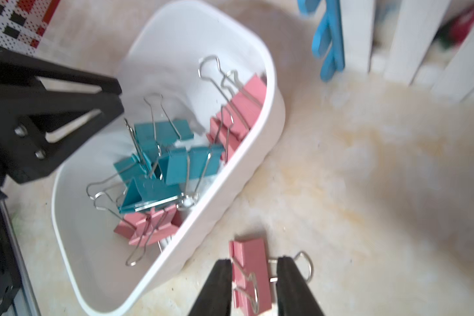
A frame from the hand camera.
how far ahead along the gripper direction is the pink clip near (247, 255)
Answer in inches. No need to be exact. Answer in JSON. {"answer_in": 2}
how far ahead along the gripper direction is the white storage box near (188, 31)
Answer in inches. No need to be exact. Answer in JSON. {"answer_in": 7}
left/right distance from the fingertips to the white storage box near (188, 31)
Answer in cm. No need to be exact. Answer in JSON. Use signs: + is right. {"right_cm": -6}
